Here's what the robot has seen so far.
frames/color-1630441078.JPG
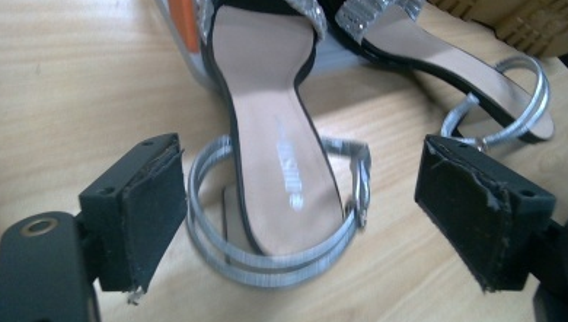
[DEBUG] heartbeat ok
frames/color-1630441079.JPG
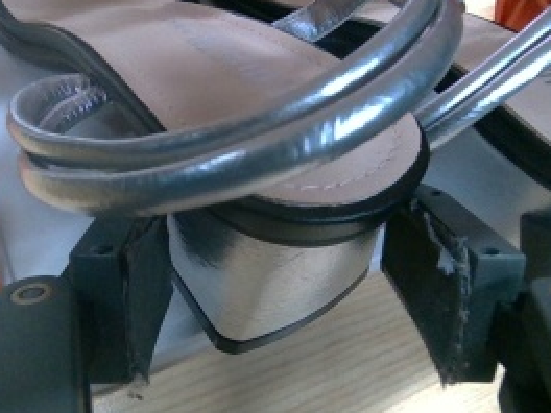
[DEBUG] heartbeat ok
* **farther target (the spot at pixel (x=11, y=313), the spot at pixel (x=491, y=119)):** spot at pixel (x=491, y=119)
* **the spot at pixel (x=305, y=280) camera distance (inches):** 3.3
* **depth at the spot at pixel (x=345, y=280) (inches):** 3.6
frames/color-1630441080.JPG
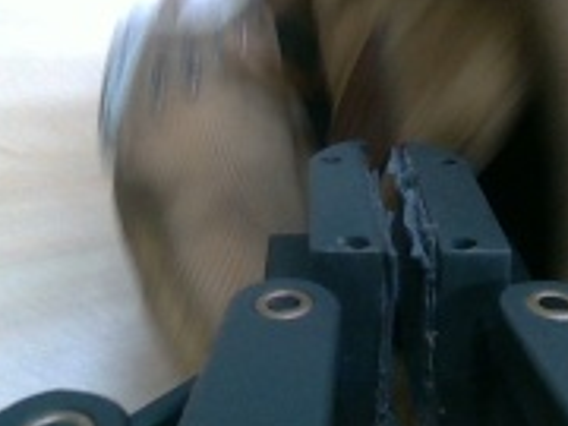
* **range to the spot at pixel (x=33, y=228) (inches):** 8.5
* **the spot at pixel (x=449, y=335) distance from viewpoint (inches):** 3.3
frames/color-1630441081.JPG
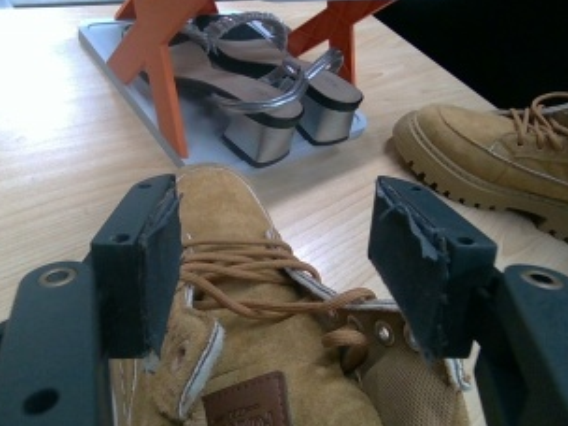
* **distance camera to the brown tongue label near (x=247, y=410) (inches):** 5.6
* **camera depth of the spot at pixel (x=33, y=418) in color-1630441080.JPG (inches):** 2.5
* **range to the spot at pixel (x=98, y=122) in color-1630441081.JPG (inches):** 13.7
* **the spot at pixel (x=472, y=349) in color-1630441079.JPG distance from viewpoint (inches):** 2.8
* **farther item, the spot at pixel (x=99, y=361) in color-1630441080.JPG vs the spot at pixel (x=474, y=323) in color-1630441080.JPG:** spot at pixel (x=99, y=361) in color-1630441080.JPG
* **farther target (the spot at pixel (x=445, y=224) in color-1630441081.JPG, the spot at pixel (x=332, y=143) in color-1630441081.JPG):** spot at pixel (x=332, y=143) in color-1630441081.JPG
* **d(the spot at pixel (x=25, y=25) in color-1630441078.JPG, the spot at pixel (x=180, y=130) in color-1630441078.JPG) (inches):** 4.7
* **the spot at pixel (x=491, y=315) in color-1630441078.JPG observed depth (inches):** 8.8
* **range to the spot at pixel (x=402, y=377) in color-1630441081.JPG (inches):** 5.3
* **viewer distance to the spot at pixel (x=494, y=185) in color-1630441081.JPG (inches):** 17.1
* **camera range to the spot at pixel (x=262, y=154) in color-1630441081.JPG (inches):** 13.9
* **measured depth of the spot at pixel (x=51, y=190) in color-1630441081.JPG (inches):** 11.3
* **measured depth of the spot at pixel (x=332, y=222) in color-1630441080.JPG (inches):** 3.6
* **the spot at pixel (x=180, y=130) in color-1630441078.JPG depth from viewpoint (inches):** 8.0
